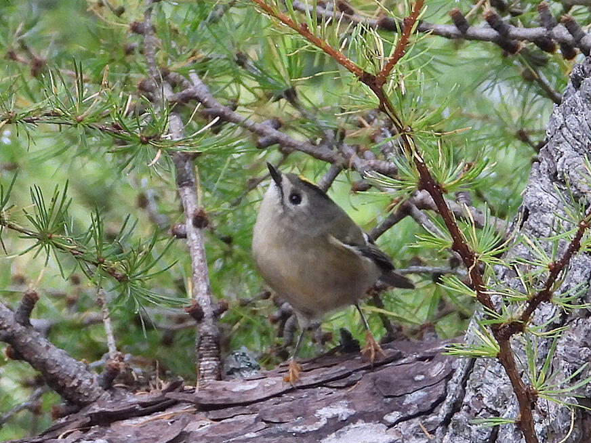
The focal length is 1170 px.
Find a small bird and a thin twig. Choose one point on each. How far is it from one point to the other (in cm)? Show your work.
Small bird: pixel (315, 255), depth ≈ 46.7 cm
Thin twig: pixel (106, 323), depth ≈ 39.9 cm
Difference in the image plane ≈ 7.3 cm
Depth difference = 46.7 - 39.9 = 6.8 cm
Straight-line distance = √(difference in the image plane² + depth difference²) = √(7.3² + 6.8²) = 10.0 cm
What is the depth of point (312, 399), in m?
0.385
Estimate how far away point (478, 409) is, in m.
0.343
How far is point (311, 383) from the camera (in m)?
0.393
